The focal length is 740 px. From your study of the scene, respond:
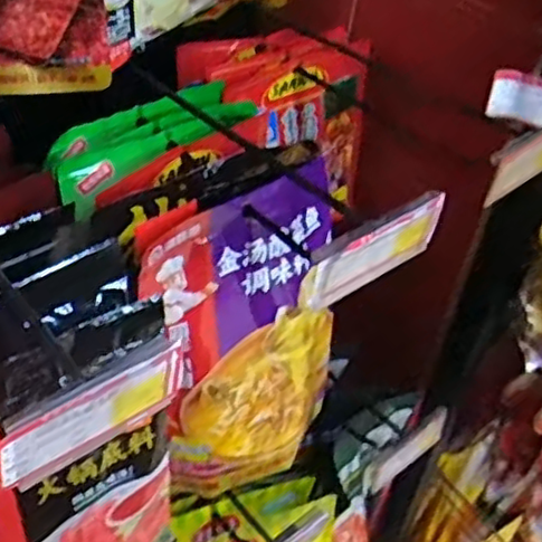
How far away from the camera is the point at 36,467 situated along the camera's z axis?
0.323 metres

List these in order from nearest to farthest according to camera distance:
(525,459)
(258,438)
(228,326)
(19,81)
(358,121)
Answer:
(19,81) < (228,326) < (258,438) < (358,121) < (525,459)

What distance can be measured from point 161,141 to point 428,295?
14.09 inches

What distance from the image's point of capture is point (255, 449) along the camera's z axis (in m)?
0.621

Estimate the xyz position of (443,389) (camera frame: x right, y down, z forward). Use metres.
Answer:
(0.184, 0.126, 0.849)

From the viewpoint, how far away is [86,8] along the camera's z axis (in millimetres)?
428

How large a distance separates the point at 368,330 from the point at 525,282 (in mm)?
221

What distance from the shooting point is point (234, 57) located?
0.703 metres

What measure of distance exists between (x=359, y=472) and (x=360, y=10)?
0.493 meters

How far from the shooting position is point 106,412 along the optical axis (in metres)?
0.337

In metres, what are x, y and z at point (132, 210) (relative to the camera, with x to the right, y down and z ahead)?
(-0.097, -0.042, 0.513)

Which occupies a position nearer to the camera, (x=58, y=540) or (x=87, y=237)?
(x=58, y=540)

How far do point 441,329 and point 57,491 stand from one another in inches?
18.92

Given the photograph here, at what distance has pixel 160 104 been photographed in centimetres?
56.3

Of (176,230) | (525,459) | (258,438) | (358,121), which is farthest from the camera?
(525,459)

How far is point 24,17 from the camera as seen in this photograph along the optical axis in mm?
421

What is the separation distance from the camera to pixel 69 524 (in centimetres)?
45.8

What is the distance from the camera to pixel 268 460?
0.636 metres

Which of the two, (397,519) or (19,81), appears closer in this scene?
(19,81)

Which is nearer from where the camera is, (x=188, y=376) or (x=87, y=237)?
(x=87, y=237)

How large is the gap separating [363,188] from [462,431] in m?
0.304

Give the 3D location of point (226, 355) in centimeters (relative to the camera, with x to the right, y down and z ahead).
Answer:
(-3.5, 6.3, 56.7)

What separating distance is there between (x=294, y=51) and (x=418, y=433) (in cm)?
39.4
